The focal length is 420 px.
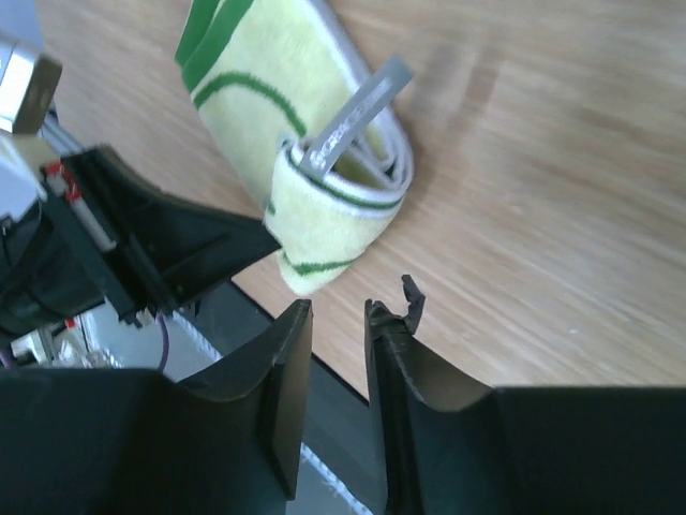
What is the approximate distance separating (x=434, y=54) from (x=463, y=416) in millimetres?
188

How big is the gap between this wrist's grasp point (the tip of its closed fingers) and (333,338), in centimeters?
17.4

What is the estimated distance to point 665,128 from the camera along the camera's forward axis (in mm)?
146

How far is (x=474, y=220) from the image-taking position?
0.21 m

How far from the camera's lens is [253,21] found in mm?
248

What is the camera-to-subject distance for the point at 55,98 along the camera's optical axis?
54.0 cm

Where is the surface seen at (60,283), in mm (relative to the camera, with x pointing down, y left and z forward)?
(14, 151, 221)

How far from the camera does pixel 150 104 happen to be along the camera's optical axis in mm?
381

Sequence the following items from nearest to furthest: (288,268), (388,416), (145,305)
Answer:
1. (388,416)
2. (145,305)
3. (288,268)

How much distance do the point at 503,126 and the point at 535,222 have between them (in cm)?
4.5

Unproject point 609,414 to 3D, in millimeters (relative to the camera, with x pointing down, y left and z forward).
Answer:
(12, -21, 32)

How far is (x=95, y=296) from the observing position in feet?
0.77

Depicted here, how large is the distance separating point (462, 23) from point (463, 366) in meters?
0.18

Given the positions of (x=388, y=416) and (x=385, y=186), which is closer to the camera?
(x=388, y=416)

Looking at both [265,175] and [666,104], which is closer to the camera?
[666,104]

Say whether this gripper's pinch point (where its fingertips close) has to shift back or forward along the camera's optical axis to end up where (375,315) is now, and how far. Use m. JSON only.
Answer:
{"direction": "back", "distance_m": 0.027}

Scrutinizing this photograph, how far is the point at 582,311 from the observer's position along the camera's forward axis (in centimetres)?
18.7

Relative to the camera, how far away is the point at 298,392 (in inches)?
4.05

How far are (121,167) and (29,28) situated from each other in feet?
1.56

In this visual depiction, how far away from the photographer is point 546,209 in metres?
0.18

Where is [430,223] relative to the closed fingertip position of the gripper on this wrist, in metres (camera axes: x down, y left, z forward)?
(-0.036, -0.049, 0.076)

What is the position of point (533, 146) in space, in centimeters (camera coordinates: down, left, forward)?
(-4.7, -8.0, 17.7)

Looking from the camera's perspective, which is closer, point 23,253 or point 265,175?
point 23,253

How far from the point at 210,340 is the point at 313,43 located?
0.34m

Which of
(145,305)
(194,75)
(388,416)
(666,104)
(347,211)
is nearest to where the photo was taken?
(388,416)

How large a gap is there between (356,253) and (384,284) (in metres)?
0.04

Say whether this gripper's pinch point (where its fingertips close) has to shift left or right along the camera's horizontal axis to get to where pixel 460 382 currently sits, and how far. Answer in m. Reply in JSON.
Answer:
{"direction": "right", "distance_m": 0.024}
